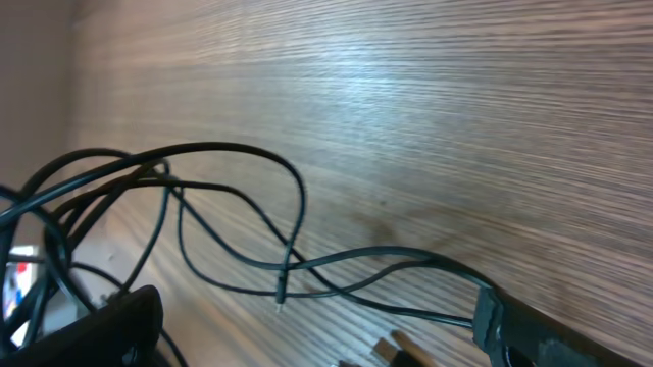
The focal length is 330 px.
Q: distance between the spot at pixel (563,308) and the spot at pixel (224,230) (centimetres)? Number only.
26.5
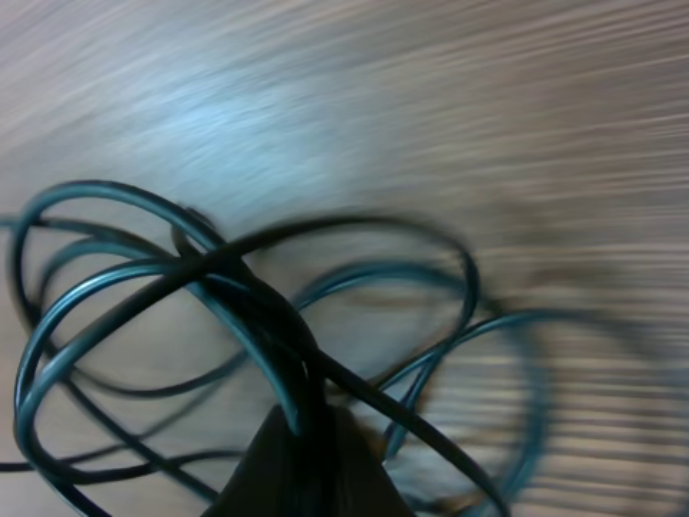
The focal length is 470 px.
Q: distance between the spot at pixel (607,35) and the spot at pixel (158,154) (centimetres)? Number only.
17.0
